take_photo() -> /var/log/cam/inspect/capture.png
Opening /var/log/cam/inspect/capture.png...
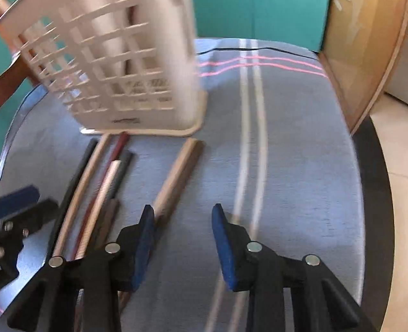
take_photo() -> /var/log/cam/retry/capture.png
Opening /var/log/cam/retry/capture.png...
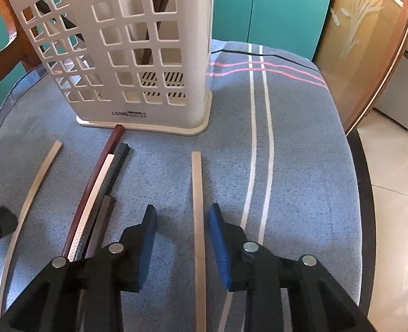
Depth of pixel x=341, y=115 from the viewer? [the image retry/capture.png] roughly 689 mm
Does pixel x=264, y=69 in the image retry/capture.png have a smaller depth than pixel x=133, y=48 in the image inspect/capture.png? no
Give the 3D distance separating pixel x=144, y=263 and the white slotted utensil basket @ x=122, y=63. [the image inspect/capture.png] roughly 121 mm
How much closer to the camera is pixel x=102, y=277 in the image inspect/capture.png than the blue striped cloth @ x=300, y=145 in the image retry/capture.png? 92 mm
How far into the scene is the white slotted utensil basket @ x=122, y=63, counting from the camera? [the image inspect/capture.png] roughly 112 mm
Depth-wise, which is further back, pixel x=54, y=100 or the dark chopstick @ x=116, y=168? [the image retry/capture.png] pixel x=54, y=100
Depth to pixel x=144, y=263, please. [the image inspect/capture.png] roughly 79 mm
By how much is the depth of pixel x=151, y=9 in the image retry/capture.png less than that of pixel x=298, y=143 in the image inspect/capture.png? 68 mm
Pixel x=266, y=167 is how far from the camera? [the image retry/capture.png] roughly 143 mm
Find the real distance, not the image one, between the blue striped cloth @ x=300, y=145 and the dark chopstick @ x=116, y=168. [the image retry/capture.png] roughly 149 mm
